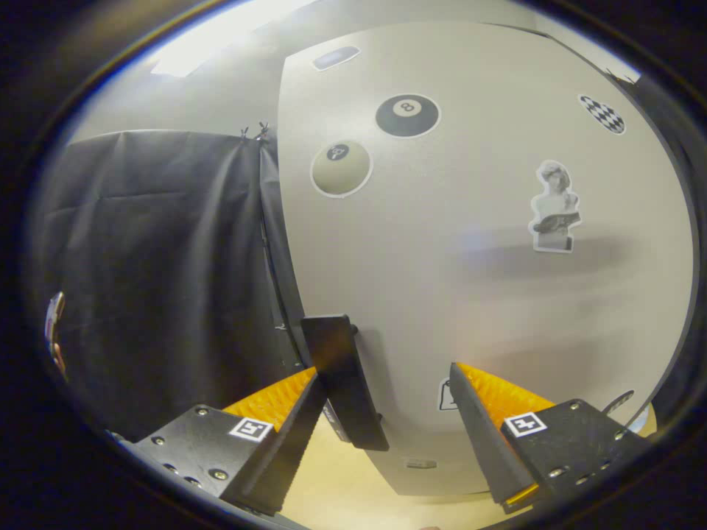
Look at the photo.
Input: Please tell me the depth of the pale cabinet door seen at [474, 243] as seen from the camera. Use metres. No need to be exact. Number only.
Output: 0.14
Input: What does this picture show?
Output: It is a fisheye view of a black and orange gripper in front of a pale, sticker-covered panel, with a dark curtain hanging to the left.
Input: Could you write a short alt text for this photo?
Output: A two-fingered gripper reaches toward a pale panel decorated with stickers and fitted with a black handle.
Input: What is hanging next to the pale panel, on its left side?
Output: A dark, wrinkled sheet or curtain hangs to the left of the panel.
